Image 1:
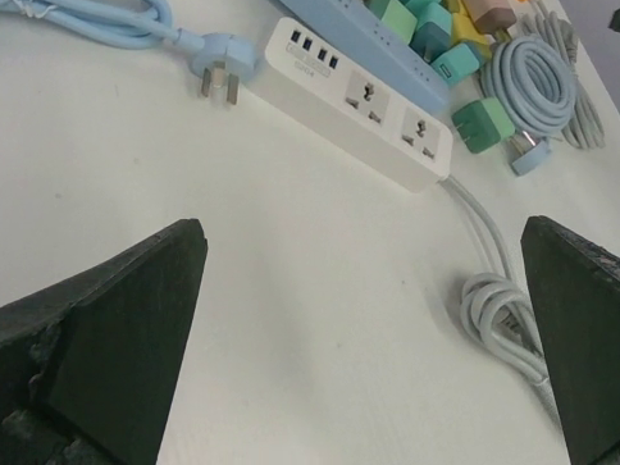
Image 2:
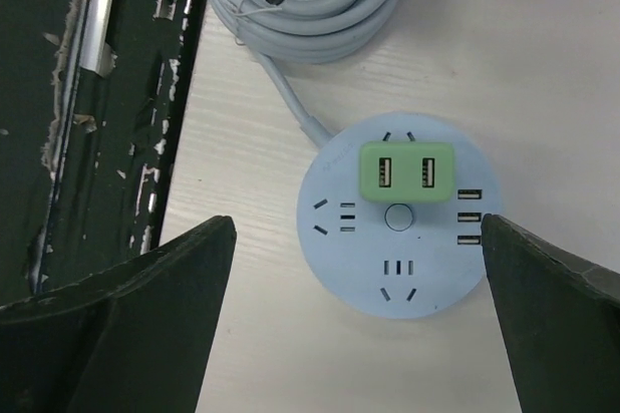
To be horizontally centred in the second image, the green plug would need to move left.
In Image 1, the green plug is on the right.
